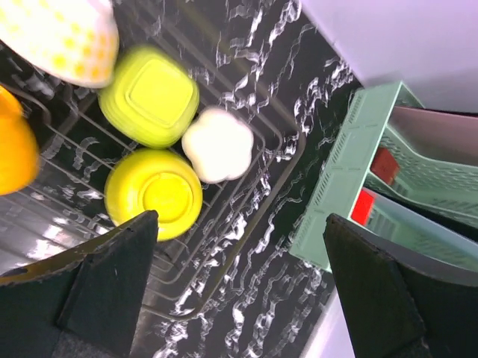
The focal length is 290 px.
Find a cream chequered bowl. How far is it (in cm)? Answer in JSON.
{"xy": [67, 37], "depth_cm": 23.7}
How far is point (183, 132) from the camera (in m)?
0.350
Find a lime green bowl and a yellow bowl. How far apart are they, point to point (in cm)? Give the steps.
Lime green bowl: at (150, 102), depth ~ 30.5 cm
Yellow bowl: at (153, 179), depth ~ 31.1 cm
Gap in the image plane ~ 8.0 cm
Depth gap = 31.1 - 30.5 = 0.6 cm
Total distance = sqrt(gap in the image plane**2 + depth gap**2) = sqrt(8.0**2 + 0.6**2) = 8.0 cm
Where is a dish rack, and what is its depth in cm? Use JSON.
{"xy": [57, 212], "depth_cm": 33.2}
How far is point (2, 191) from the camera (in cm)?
23.4
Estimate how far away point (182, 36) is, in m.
0.384
